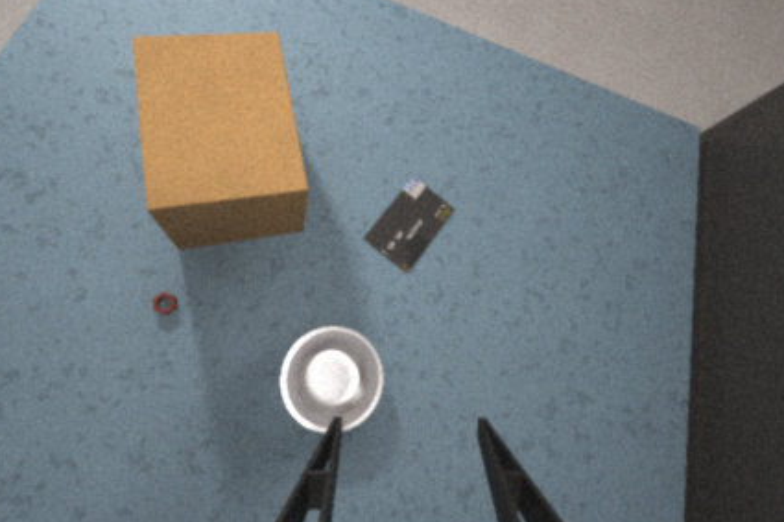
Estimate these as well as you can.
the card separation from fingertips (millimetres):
288
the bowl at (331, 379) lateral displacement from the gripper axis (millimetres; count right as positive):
-55
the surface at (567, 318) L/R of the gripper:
right
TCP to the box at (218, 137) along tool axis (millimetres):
191
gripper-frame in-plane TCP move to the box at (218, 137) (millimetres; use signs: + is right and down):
[-128, -93]
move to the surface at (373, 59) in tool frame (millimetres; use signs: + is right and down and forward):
[-22, -165, 385]
